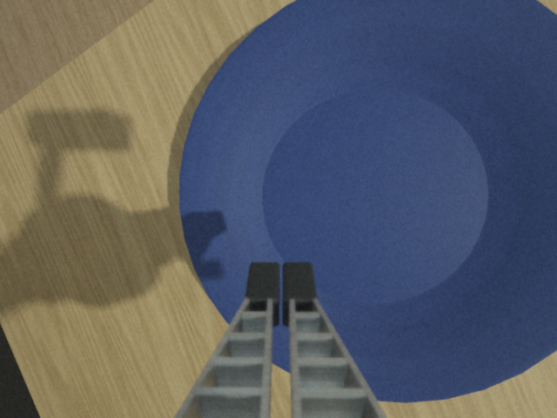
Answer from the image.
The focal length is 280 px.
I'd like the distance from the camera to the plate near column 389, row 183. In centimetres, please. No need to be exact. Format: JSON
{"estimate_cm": 16}
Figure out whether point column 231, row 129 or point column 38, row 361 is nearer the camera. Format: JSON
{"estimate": "point column 231, row 129"}
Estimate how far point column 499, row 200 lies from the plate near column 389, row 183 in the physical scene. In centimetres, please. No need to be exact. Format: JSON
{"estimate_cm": 6}
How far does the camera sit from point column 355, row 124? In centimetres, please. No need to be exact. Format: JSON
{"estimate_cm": 16}
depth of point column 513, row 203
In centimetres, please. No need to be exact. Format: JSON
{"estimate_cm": 14}
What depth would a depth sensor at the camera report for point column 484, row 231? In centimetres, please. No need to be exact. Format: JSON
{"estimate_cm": 15}
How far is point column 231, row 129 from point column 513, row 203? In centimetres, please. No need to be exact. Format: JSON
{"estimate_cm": 16}
